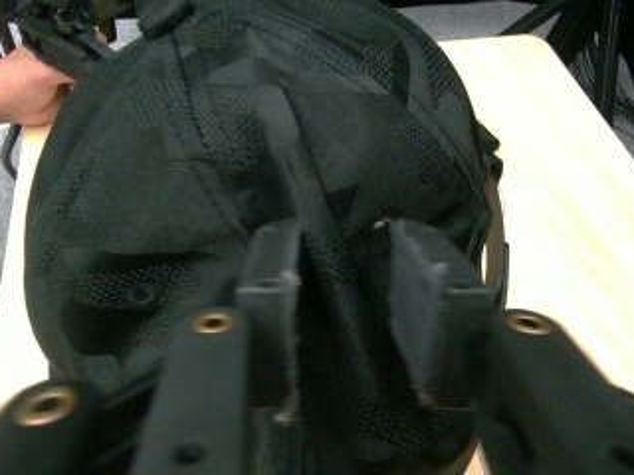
Operator: From the camera's point of view, is the spot at column 468, row 20 more than 200 cm away?
Robot: No
Operator: Please tell me the depth of the spot at column 260, row 129 as seen from the camera. Answer in centimetres. Reply in plain English.
Robot: Estimated at 11.5 cm.
Operator: How far from the spot at column 260, row 129 is the spot at column 345, row 210? Answer in centimetres. Reply in plain English.
Robot: Around 3.2 cm, point to point.
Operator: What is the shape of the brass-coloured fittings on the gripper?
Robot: Round and ring-like.
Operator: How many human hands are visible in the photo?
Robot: One human hand is visible.
Operator: Given the spot at column 212, row 222 and the spot at column 605, row 187, return the one farther from the camera. Reply in plain English.
Robot: The spot at column 605, row 187 is the more distant one.
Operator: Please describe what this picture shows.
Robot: A dark gripper is positioned over a black fabric item with mesh sections, which rests on a pale tabletop while a person's hand is partly visible at the left.
